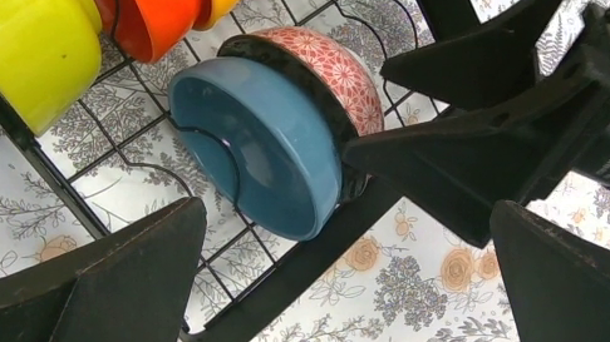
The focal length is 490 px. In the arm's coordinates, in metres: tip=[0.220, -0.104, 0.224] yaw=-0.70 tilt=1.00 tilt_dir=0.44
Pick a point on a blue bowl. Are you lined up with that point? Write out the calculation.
Blue bowl: pixel (240, 102)
Spot straight below the gripper: (179, 175)
Error right in the picture ~ -0.001 m
Error up in the picture ~ 0.040 m
Picture right, in the arm's axes = (cos(yaw), sin(yaw)) = (cos(-0.70), sin(-0.70)) = (0.765, -0.644)
Picture up, in the arm's axes = (-sin(yaw), cos(yaw)) = (0.644, 0.765)
Move = error right * picture right + error up * picture up = -0.001 * (0.765, -0.644) + 0.040 * (0.644, 0.765) = (0.025, 0.031) m
Goal = tip + move = (0.220, -0.104) + (0.025, 0.031) = (0.245, -0.073) m
Distance to move = sqrt(0.025**2 + 0.031**2) = 0.040 m
Lined up (within 0.02 m)? 0.040 >= 0.02, so no
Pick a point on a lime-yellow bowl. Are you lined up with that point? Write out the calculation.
Lime-yellow bowl: pixel (30, 24)
Spot straight below the gripper: (179, 175)
Error right in the picture ~ -0.083 m
Error up in the picture ~ 0.064 m
Picture right, in the arm's axes = (cos(yaw), sin(yaw)) = (cos(-0.70), sin(-0.70)) = (0.765, -0.644)
Picture up, in the arm's axes = (-sin(yaw), cos(yaw)) = (0.644, 0.765)
Move = error right * picture right + error up * picture up = -0.083 * (0.765, -0.644) + 0.064 * (0.644, 0.765) = (-0.022, 0.102) m
Goal = tip + move = (0.220, -0.104) + (-0.022, 0.102) = (0.198, -0.002) m
Distance to move = sqrt((-0.022)**2 + 0.102**2) = 0.104 m
Lined up (within 0.02 m)? 0.104 >= 0.02, so no
